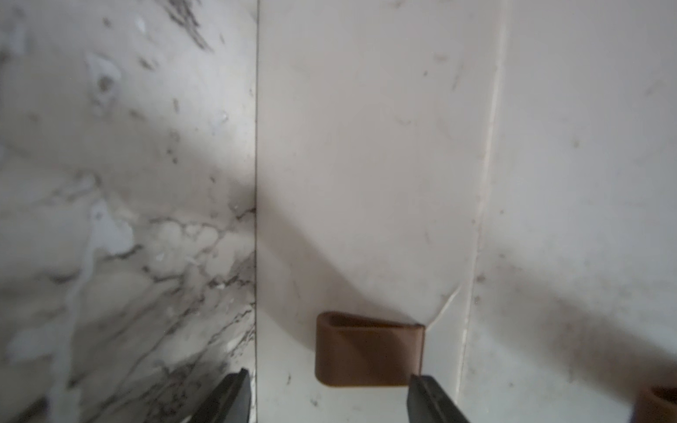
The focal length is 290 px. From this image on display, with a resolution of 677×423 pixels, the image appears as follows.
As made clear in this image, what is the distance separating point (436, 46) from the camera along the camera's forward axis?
87mm

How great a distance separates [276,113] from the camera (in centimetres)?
10.1

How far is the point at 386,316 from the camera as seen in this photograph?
0.103 meters

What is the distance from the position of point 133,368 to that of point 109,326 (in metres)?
0.012

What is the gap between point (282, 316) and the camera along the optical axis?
0.364ft

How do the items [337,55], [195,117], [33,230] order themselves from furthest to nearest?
[337,55] > [195,117] > [33,230]

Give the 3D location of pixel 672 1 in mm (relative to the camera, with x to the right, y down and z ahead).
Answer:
(80, -47, 75)

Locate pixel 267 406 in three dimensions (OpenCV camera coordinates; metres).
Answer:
(-0.030, 0.076, 0.119)

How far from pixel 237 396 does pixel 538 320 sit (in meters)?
0.094

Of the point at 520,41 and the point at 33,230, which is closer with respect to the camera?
the point at 33,230

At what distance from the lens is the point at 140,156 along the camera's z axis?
0.195ft

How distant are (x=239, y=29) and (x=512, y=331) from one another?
0.122 meters

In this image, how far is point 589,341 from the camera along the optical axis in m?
0.091

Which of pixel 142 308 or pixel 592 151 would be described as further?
pixel 592 151

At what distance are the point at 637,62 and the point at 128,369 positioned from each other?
13.7 cm

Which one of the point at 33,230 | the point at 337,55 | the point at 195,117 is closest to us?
the point at 33,230

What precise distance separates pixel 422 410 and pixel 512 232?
0.055m

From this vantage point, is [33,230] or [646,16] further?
[646,16]

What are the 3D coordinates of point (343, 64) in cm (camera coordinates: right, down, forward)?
(0.1, -4.3, 9.4)

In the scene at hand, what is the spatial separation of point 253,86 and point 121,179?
5.6 cm

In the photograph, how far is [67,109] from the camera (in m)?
0.047

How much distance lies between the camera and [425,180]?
0.308ft

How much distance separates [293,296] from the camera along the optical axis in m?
0.109
